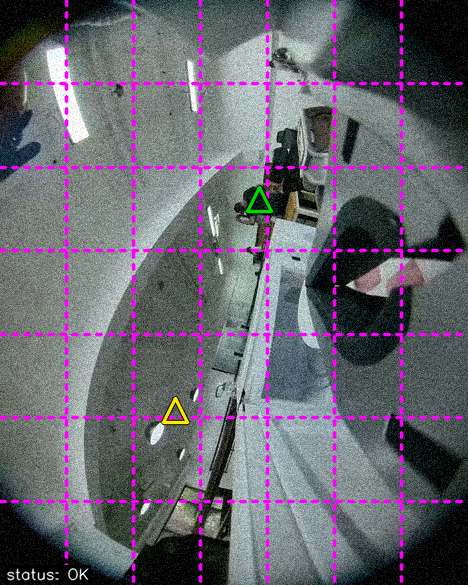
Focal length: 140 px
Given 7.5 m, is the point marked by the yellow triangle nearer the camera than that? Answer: yes
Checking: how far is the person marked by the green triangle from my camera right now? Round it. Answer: 2.1 m
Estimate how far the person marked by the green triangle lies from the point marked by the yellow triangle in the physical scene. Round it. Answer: 7.1 m
